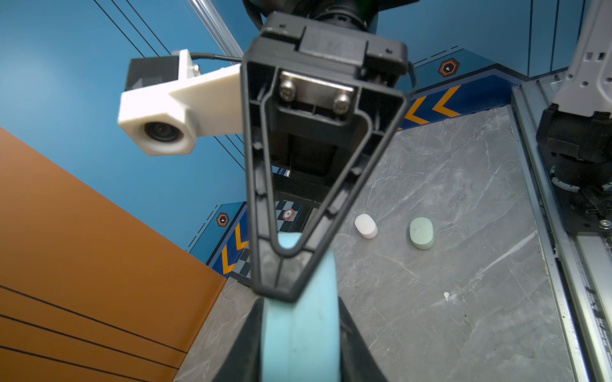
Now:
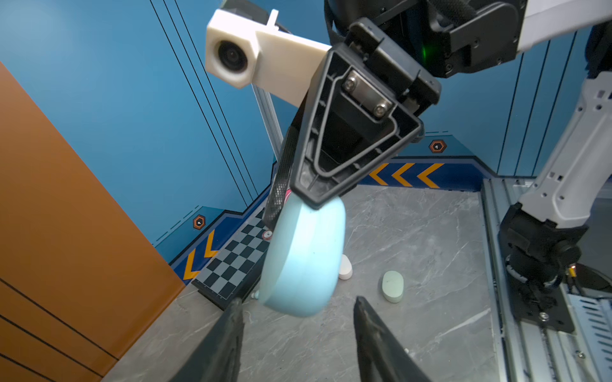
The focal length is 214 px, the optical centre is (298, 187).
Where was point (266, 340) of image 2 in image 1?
hidden
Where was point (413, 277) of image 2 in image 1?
[444, 218]
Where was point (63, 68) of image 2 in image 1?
[54, 114]
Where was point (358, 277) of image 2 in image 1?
[384, 232]
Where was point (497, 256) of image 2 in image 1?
[539, 171]
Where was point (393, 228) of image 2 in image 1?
[414, 173]
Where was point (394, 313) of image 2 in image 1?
[427, 260]
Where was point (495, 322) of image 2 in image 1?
[545, 243]
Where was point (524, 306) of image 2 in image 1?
[579, 218]
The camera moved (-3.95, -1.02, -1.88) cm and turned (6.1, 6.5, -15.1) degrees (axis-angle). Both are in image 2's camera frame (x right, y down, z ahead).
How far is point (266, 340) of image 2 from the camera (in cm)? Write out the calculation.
In image 1: hidden, so can't triangulate
Estimated depth ≈ 45.4 cm
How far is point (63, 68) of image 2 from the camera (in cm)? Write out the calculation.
In image 1: (54, 114)
Lens distortion: small, but non-square pixels can throw off triangulation
Estimated depth ≈ 43.1 cm
